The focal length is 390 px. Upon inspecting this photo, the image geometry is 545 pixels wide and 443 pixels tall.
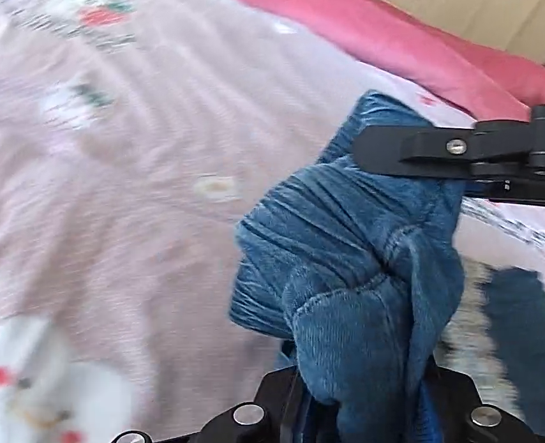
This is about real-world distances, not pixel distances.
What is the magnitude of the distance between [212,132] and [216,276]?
0.164 meters

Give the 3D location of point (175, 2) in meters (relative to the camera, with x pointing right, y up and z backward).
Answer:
(-0.183, 0.366, -0.584)

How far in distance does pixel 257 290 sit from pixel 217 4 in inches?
25.58

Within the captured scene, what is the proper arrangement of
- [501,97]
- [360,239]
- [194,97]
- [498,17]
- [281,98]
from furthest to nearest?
1. [498,17]
2. [501,97]
3. [281,98]
4. [194,97]
5. [360,239]

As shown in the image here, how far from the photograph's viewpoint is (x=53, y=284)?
0.182m

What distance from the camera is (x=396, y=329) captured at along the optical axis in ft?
0.277

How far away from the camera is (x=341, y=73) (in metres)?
0.599

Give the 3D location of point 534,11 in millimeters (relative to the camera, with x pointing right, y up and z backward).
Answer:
(1890, 1707, -2223)

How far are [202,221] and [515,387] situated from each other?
0.242 metres

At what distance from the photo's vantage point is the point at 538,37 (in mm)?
2225

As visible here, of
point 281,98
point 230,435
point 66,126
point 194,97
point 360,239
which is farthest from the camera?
point 281,98

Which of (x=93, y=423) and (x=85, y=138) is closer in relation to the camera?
(x=93, y=423)

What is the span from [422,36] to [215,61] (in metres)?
0.504

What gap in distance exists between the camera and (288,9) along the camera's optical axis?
26.83 inches

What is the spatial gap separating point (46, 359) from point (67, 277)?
48mm

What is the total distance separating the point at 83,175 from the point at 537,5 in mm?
3300

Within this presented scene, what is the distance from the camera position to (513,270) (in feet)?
0.922

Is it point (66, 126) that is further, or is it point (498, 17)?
point (498, 17)

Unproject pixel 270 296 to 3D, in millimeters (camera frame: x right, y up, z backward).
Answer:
(-1, -20, -107)

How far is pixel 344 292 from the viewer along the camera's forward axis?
88 mm

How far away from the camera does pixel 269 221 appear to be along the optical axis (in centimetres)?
10.6

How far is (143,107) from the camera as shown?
334 mm

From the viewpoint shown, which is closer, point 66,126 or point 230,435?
point 230,435
